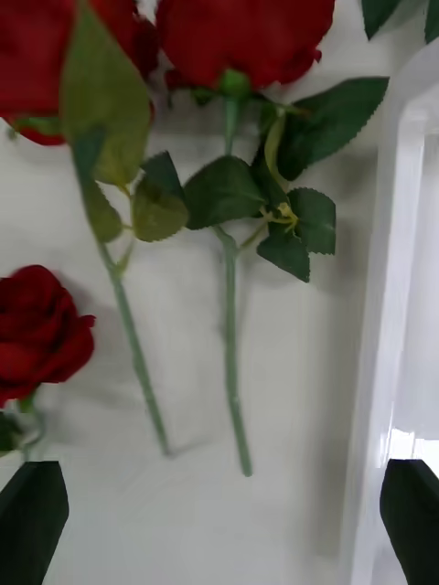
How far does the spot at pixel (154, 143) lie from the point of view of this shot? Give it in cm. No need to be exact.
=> 23 cm
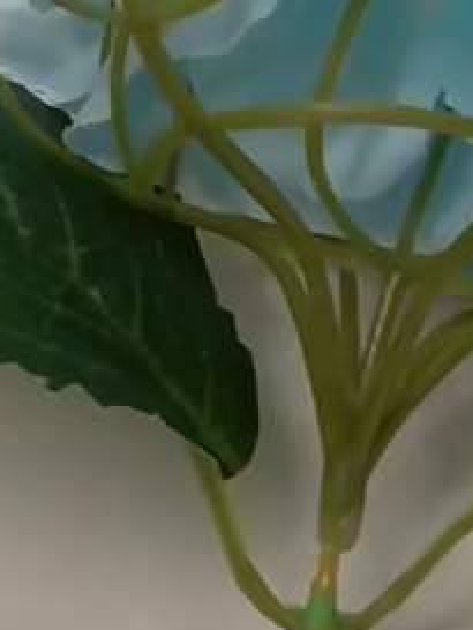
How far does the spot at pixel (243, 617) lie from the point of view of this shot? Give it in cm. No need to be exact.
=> 12 cm
